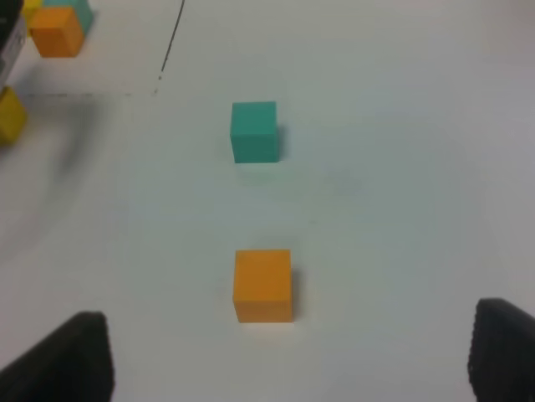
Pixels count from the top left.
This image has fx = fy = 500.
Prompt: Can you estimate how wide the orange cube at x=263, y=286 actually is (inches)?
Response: Approx. 1.6 inches

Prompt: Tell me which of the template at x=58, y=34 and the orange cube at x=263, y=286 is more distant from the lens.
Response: The template

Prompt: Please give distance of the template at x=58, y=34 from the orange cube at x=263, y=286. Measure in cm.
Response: Approx. 40.1 centimeters

